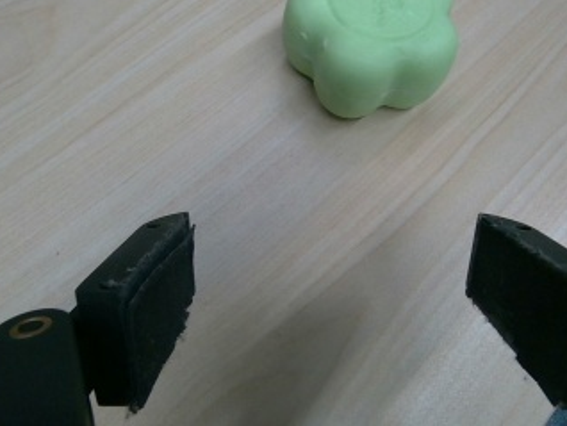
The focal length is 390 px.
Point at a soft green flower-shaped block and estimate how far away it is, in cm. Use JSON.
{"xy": [371, 50], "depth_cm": 12.9}
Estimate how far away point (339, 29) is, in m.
0.131
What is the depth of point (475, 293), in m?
0.095
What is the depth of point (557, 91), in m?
0.169
